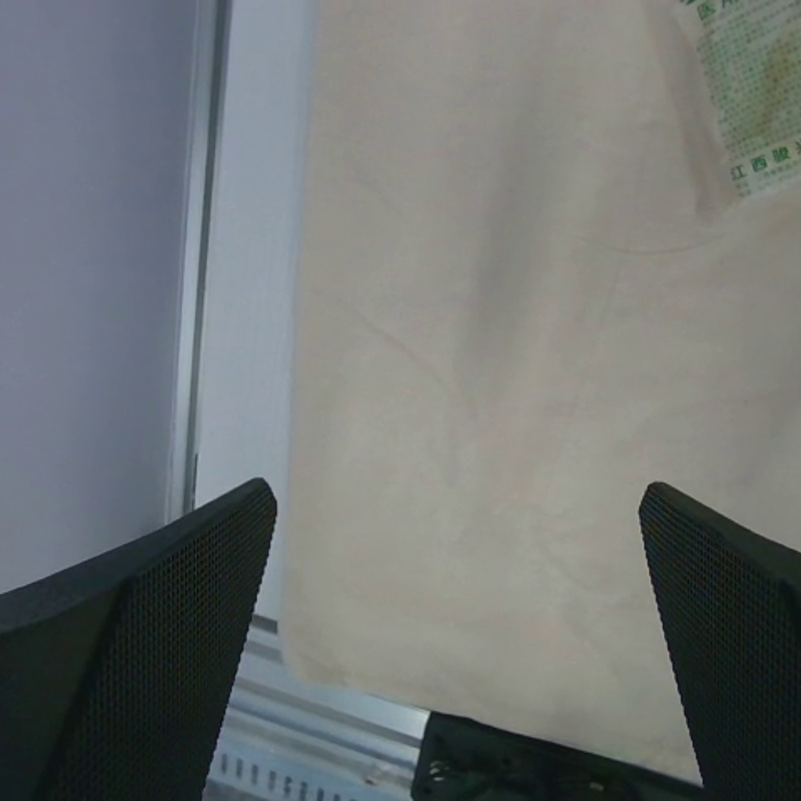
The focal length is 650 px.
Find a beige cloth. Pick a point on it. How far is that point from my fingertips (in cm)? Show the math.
Where the fingertips would meet: pixel (456, 495), depth ≈ 14.9 cm
Beige cloth: pixel (534, 337), depth ≈ 30.2 cm
Ahead = object depth - fingertip depth = 30.2 - 14.9 = 15.3 cm
Right of the fingertips ≈ 3.5 cm
Down from the fingertips ≈ -5.2 cm
Distance = √(ahead² + right² + down²) = √(15.3² + 3.5² + (-5.2)²) = 16.5 cm
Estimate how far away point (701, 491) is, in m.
0.304
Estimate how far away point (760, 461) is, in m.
0.295
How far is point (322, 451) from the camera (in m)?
0.343
